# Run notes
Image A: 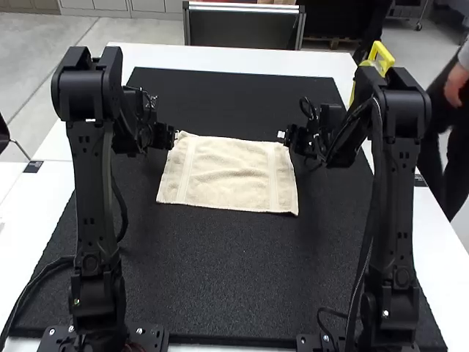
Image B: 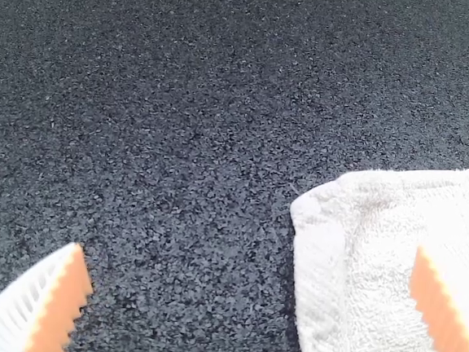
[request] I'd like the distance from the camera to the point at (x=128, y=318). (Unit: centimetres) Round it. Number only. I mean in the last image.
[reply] 14
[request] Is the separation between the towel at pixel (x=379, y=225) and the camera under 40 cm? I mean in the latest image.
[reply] Yes
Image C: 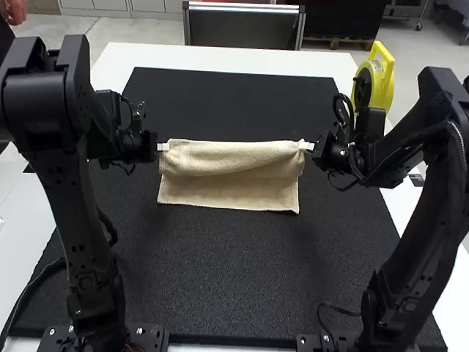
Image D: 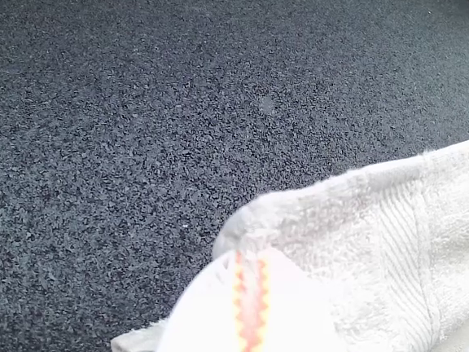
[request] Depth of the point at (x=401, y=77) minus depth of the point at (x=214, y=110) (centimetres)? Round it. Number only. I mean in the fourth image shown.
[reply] 10
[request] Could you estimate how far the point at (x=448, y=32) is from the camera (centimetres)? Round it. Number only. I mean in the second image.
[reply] 25
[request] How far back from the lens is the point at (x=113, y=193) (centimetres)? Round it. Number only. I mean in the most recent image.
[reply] 21
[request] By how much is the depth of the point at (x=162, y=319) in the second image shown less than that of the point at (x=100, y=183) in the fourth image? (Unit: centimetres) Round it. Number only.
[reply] 7
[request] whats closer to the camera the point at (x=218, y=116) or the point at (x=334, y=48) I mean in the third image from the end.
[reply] point at (x=218, y=116)
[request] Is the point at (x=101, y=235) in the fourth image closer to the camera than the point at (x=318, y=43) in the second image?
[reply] Yes
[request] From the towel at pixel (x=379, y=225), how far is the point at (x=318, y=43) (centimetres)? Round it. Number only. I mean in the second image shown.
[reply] 11
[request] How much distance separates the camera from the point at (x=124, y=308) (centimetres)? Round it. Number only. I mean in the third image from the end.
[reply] 14
